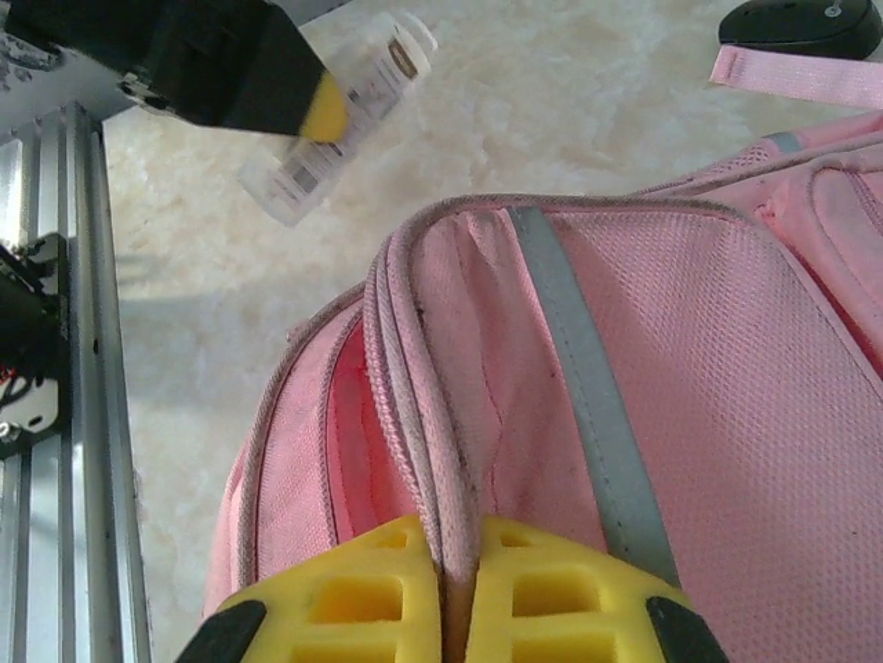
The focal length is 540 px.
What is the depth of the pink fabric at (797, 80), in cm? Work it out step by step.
True size ≈ 2.5 cm
Opposite edges: (796, 97), (800, 56)
Size in pixels = √((800 - 796)² + (97 - 56)²) = 41 px
Distance = focal length · true size / size in pixels = 540 · 2.5 / 41 = 32.9 cm
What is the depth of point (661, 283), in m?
0.154
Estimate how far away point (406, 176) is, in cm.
40.9
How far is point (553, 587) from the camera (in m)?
0.071
